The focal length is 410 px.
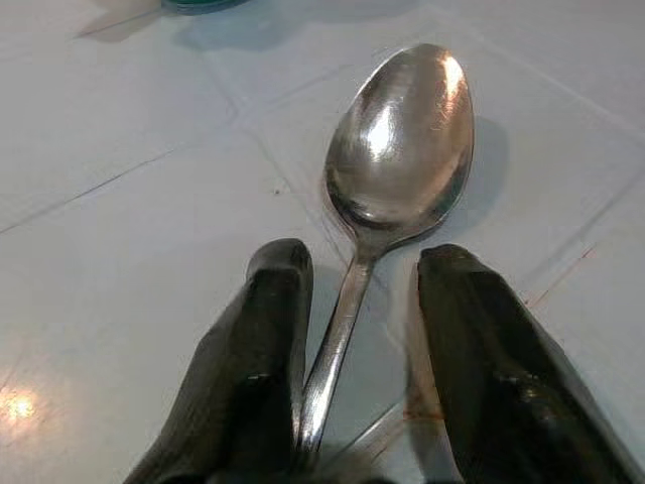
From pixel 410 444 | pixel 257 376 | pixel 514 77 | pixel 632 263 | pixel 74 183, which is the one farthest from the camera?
pixel 514 77

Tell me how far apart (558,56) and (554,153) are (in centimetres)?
6.0

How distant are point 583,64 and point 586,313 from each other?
11.4 centimetres

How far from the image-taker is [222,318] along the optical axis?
78 mm

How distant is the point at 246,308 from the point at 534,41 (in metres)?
0.171

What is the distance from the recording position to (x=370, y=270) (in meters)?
0.108

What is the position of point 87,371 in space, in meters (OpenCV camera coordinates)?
(-0.055, 0.032, 0.097)

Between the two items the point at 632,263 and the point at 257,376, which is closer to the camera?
the point at 257,376

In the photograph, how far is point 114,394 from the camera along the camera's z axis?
0.307 feet

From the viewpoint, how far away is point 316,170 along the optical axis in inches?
5.09

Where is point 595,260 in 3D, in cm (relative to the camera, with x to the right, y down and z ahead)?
(7.3, 0.7, 10.9)

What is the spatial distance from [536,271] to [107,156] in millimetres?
139

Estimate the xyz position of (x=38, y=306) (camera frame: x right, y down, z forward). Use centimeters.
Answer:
(-7.4, 1.8, 10.8)

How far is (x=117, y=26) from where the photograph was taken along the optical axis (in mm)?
192

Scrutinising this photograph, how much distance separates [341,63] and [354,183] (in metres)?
0.073

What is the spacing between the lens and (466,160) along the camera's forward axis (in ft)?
0.398

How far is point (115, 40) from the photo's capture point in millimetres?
185

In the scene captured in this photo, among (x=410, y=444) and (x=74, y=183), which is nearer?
(x=410, y=444)

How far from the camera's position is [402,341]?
96 millimetres

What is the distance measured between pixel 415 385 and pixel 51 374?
0.085 m

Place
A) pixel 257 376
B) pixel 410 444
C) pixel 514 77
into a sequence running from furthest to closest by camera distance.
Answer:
pixel 514 77 > pixel 410 444 > pixel 257 376

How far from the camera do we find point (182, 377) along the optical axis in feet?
0.308
